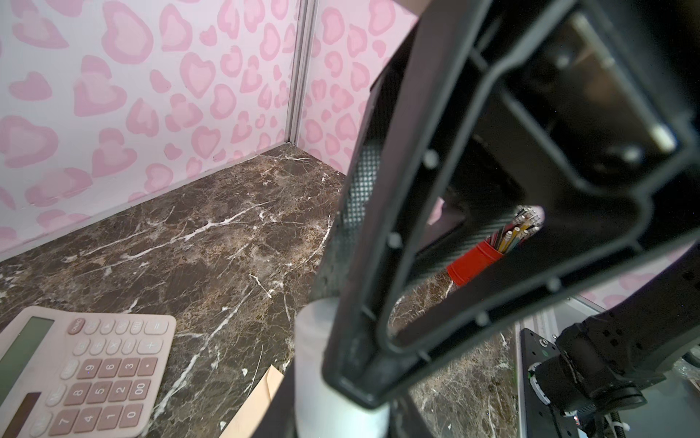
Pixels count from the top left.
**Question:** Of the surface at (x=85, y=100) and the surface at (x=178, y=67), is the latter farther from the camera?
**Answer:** Yes.

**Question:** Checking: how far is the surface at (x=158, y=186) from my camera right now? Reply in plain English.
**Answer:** The surface at (x=158, y=186) is at a depth of 511 millimeters.

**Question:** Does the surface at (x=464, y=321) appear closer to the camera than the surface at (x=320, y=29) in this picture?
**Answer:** Yes.

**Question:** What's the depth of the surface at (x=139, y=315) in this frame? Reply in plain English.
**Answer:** The surface at (x=139, y=315) appears at a camera distance of 310 millimeters.

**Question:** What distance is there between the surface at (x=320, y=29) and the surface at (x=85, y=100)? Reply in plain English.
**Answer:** Taking depth into account, the surface at (x=320, y=29) and the surface at (x=85, y=100) are 522 millimeters apart.

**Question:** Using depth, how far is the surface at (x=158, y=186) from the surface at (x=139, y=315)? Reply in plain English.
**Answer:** Between the surface at (x=158, y=186) and the surface at (x=139, y=315), the distance is 296 millimeters.

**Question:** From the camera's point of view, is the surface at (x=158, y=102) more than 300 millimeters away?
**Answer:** Yes.

